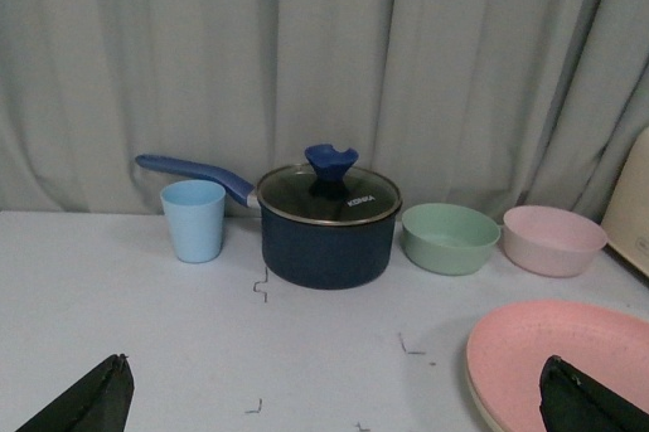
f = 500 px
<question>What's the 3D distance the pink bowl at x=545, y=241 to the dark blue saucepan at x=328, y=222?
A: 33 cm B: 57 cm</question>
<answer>A</answer>
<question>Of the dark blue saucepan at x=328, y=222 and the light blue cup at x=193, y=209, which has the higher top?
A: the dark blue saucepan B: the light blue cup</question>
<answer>A</answer>
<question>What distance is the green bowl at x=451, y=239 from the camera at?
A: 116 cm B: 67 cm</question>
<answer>B</answer>
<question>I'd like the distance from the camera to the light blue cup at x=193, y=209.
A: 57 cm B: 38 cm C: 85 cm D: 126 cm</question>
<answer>A</answer>
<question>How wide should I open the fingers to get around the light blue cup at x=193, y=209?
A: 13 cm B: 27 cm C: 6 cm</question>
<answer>C</answer>
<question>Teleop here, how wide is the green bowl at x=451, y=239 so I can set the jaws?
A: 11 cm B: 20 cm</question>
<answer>A</answer>
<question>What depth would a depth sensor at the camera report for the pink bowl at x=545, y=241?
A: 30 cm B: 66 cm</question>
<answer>B</answer>
